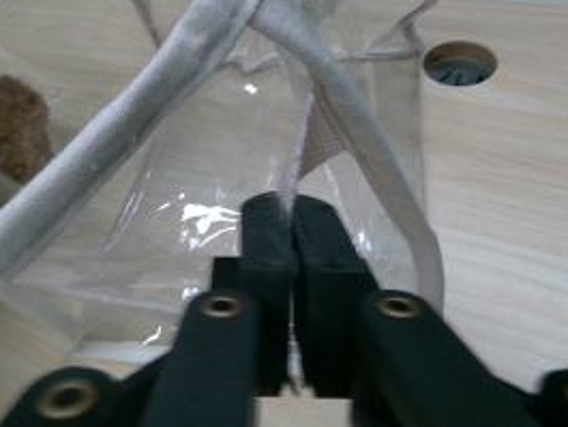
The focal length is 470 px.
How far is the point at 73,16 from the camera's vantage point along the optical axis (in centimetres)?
48.3

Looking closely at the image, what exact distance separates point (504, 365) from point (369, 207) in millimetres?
109

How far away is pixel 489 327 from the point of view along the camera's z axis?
0.784 feet

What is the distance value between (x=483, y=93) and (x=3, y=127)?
309 millimetres

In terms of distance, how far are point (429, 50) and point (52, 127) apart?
31.2cm

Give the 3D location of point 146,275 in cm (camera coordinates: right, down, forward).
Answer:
(-8.5, 3.8, 28.4)

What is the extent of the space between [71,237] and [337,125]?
251mm

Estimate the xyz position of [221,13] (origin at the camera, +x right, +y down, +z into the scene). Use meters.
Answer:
(-0.012, -0.037, 0.086)

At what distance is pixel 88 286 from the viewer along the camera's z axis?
28.3cm

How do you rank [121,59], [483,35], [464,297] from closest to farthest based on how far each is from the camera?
[464,297], [483,35], [121,59]

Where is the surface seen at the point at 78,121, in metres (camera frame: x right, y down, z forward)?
(-0.175, -0.079, 0.381)

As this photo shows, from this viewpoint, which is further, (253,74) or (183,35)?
(253,74)

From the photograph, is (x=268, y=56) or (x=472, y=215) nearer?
(x=472, y=215)

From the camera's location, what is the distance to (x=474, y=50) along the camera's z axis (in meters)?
0.354

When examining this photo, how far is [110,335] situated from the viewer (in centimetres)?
26.5

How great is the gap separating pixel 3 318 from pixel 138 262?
94 millimetres

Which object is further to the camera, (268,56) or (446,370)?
(268,56)

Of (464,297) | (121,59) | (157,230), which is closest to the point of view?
(464,297)

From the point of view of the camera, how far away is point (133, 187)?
0.325m

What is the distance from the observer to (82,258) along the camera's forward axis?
297mm

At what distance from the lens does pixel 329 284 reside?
7.8 centimetres

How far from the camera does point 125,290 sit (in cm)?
27.9

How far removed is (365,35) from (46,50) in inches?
12.52
